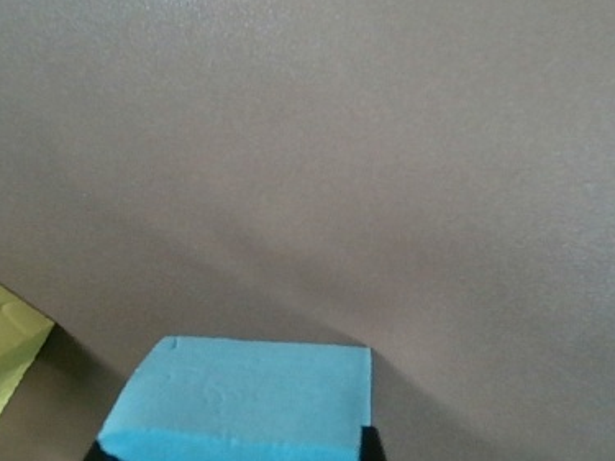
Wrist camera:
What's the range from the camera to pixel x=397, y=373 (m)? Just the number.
0.184
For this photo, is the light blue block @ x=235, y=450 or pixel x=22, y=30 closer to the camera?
light blue block @ x=235, y=450
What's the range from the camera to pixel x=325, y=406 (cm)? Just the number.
15.0
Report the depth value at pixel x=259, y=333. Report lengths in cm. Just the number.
18.6
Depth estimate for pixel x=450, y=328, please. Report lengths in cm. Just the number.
18.0
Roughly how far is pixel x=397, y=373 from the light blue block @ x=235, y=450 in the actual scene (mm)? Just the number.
65
